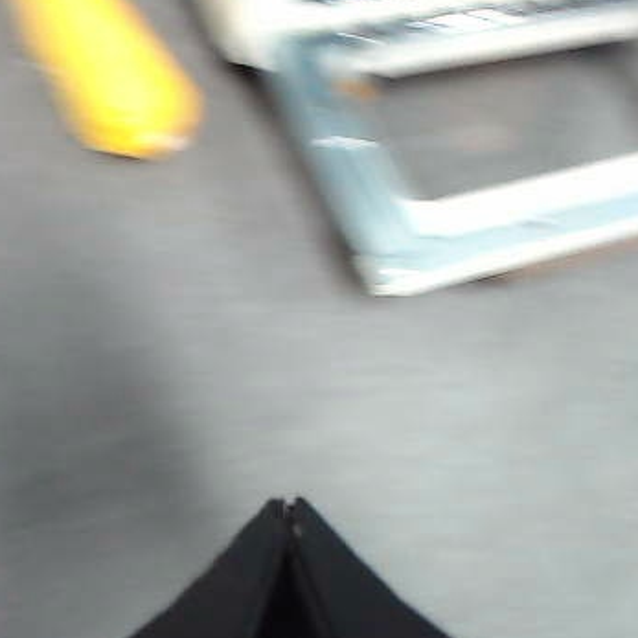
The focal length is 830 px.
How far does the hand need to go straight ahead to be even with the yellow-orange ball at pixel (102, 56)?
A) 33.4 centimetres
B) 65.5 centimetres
A) 33.4 centimetres
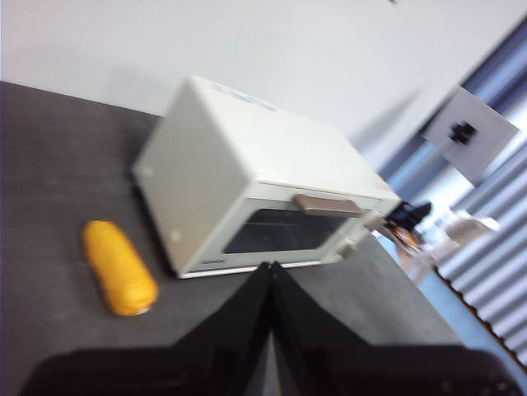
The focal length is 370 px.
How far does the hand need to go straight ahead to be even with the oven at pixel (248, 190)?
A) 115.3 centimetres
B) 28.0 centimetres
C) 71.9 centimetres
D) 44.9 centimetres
B) 28.0 centimetres
